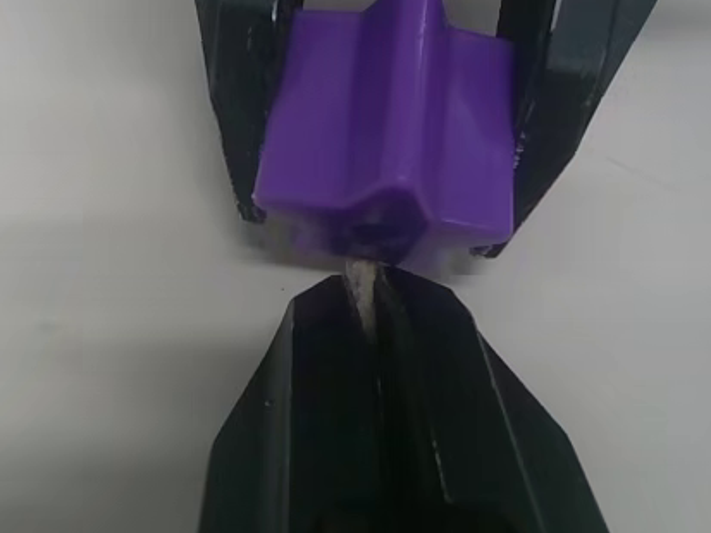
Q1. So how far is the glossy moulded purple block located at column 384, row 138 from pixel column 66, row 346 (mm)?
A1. 57 millimetres

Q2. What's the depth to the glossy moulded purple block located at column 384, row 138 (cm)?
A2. 7.8 centimetres

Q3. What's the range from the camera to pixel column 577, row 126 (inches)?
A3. 3.4 inches

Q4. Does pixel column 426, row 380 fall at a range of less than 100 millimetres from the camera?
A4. Yes

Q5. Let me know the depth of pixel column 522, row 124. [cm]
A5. 8.6 centimetres

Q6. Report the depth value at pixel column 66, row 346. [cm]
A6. 9.8 centimetres

